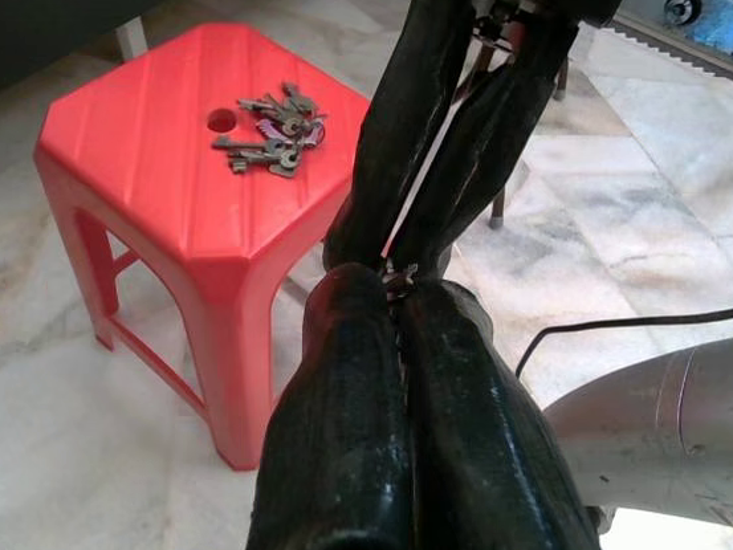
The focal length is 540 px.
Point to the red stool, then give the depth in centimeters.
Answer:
(184,190), 45.2 centimeters

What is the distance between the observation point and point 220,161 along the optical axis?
472 mm

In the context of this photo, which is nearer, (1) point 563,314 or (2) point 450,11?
(2) point 450,11

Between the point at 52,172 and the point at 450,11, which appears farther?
the point at 52,172

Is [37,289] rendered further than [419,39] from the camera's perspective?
Yes

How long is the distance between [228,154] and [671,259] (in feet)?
3.084

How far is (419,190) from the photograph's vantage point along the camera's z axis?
0.360ft

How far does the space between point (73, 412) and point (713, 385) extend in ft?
2.621

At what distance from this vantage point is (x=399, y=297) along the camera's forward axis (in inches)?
3.75

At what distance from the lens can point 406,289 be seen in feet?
0.322

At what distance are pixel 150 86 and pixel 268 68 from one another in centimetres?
11.8

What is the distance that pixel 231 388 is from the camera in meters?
0.581

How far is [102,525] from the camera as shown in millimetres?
708

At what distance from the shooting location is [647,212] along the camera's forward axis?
1.131 metres

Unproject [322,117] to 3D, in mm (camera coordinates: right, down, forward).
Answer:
(-41, -148, 500)

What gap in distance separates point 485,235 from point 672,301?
0.363 m

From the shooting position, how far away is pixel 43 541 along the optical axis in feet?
2.263

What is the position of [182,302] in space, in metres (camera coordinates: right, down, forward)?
(-0.165, 0.025, 0.477)
